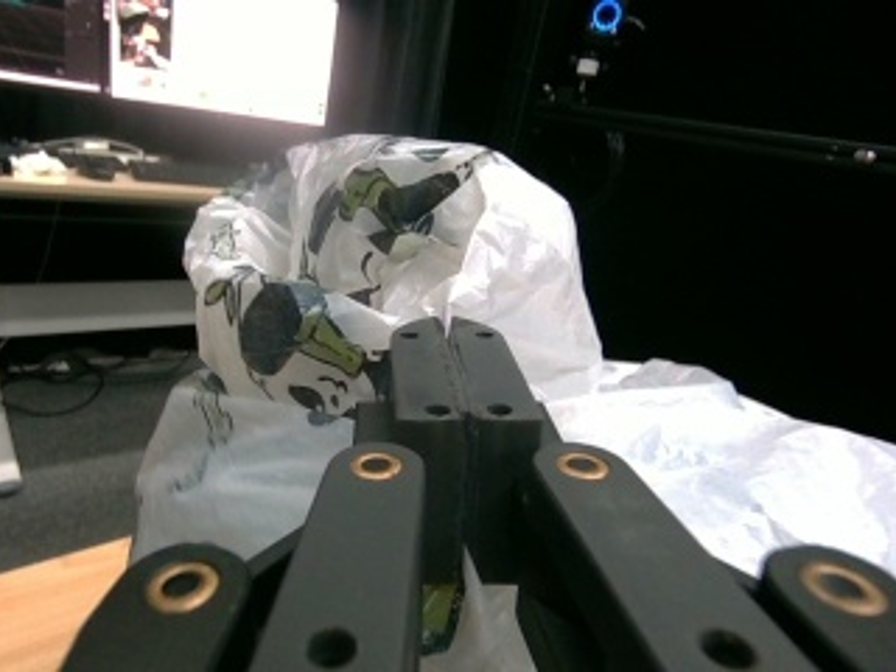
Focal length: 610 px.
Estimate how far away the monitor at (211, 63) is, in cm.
157.1
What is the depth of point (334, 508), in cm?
6.5
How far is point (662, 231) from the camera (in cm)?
121.7
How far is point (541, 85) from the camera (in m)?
1.37
